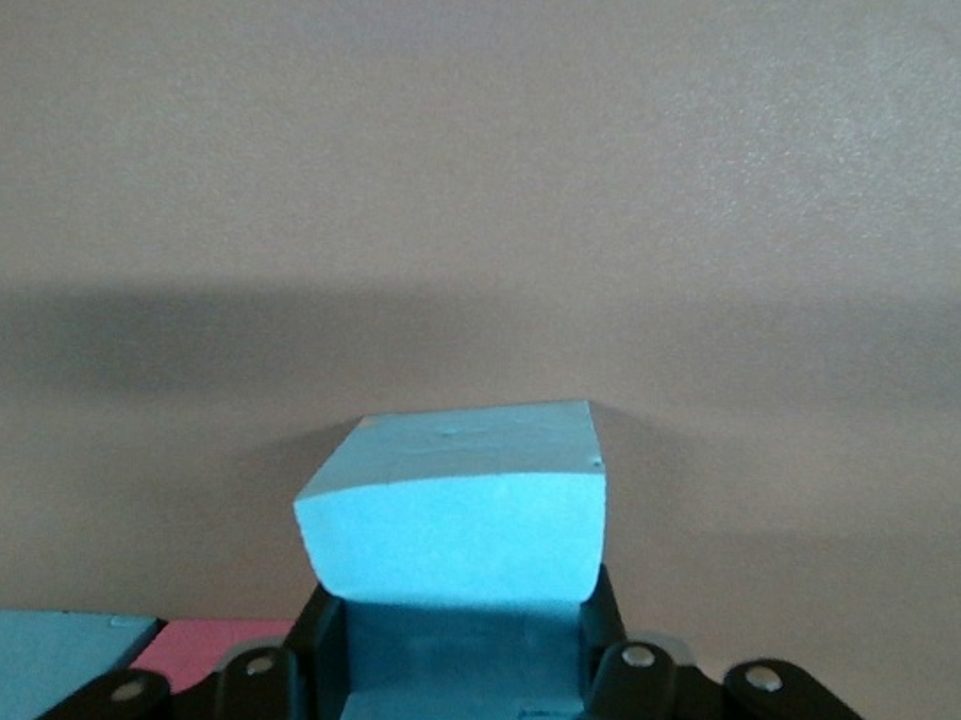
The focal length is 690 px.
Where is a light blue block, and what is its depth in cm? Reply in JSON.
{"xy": [475, 506], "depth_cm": 13.0}
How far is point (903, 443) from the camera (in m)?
0.188
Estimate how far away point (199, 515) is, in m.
0.200
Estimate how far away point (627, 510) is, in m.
0.194
